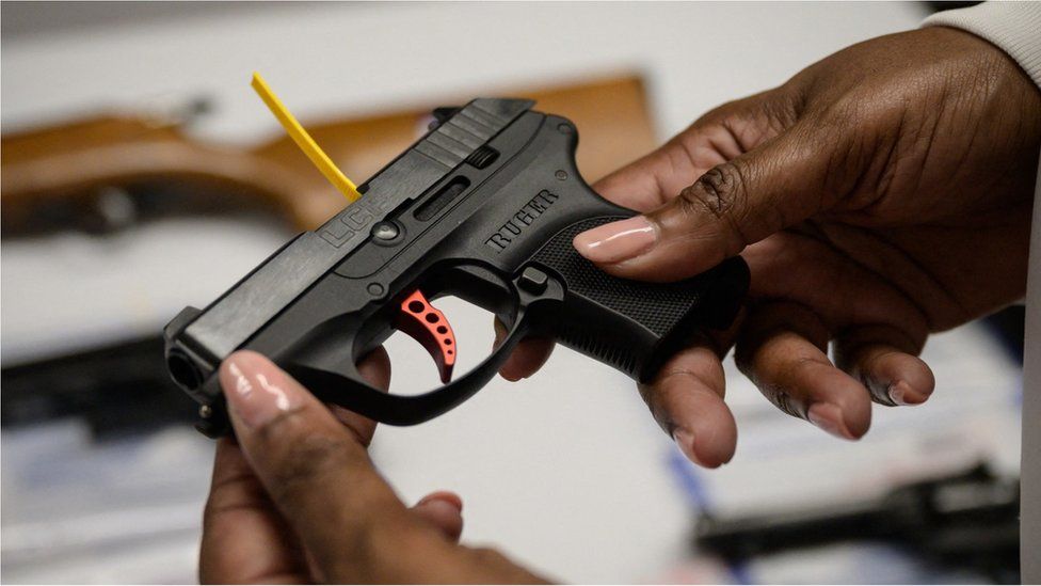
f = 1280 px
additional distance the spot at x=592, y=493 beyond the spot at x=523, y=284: 112 millimeters.
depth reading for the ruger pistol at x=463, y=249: 343 millimeters.
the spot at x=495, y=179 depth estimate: 360 millimeters.
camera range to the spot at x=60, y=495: 457 millimeters.
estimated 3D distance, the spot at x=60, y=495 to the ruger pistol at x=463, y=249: 205 millimeters.
